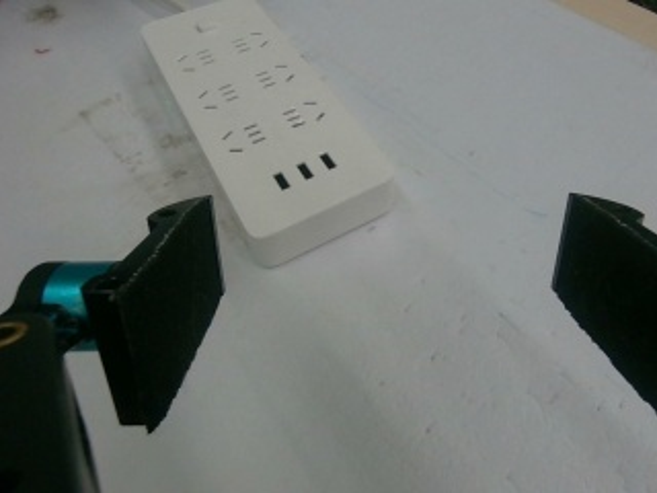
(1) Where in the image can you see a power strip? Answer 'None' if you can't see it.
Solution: (259,124)
